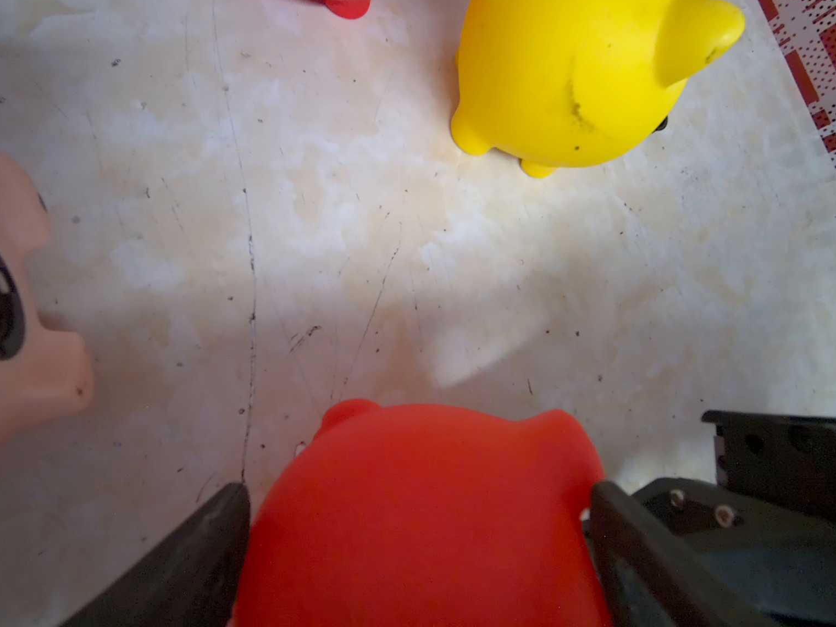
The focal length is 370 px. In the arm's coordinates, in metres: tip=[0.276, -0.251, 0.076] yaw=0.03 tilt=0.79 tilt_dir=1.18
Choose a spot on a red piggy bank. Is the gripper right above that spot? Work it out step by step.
Red piggy bank: pixel (438, 493)
Spot straight below the gripper: (416, 503)
Gap right in the image ≈ -0.001 m
Gap up in the image ≈ 0.005 m
Image right, in the arm's axes = (cos(yaw), sin(yaw)) = (cos(0.03), sin(0.03)) = (1.000, 0.030)
Image up, in the arm's axes = (-sin(yaw), cos(yaw)) = (-0.030, 1.000)
Move = gap right × image right + gap up × image up = -0.001 × (1.000, 0.030) + 0.005 × (-0.030, 1.000) = (-0.001, 0.005) m
Goal = tip + move = (0.276, -0.251) + (-0.001, 0.005) = (0.275, -0.246) m
Distance to move = √((-0.001)² + 0.005²) = 0.005 m
Lined up (within 0.02 m)? 0.005 < 0.02, so yes
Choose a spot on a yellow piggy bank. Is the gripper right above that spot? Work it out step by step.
Yellow piggy bank: pixel (585, 46)
Spot straight below the gripper: (416, 503)
Gap right in the image ≈ 0.072 m
Gap up in the image ≈ 0.154 m
Image right, in the arm's axes = (cos(yaw), sin(yaw)) = (cos(0.03), sin(0.03)) = (1.000, 0.030)
Image up, in the arm's axes = (-sin(yaw), cos(yaw)) = (-0.030, 1.000)
Move = gap right × image right + gap up × image up = 0.072 × (1.000, 0.030) + 0.154 × (-0.030, 1.000) = (0.067, 0.156) m
Goal = tip + move = (0.276, -0.251) + (0.067, 0.156) = (0.343, -0.095) m
Distance to move = √(0.067² + 0.156²) = 0.170 m
Lined up (within 0.02 m)? 0.170 ≥ 0.02, so no
